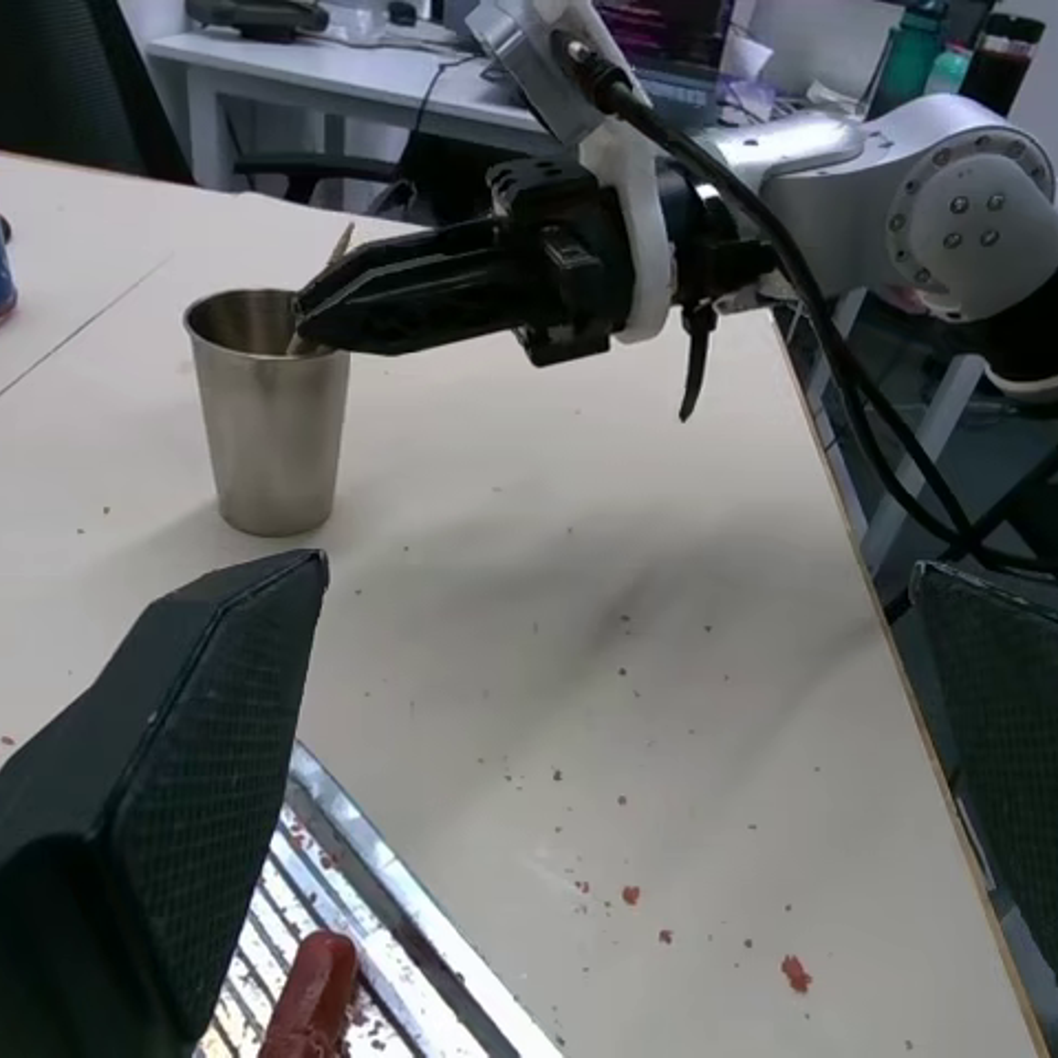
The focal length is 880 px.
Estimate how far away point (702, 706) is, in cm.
31.8
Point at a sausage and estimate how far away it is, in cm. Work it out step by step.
Pixel: (309, 1015)
Edge pixels: (283, 989), (348, 1012)
Size in pixels = sqrt((348 - 283)**2 + (1012 - 989)**2) = 69 px
Physical size ~ 1.6 cm
Depth = focal length * physical size / size in pixels = 880 * 1.6 / 69 = 20.4 cm
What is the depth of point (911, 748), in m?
0.32
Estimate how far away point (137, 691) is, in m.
0.07
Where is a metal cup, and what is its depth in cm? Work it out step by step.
Pixel: (276, 406)
Edge pixels: (258, 290), (302, 531)
Size in pixels = sqrt((302 - 258)**2 + (531 - 290)**2) = 245 px
Physical size ~ 9.7 cm
Depth = focal length * physical size / size in pixels = 880 * 9.7 / 245 = 34.8 cm
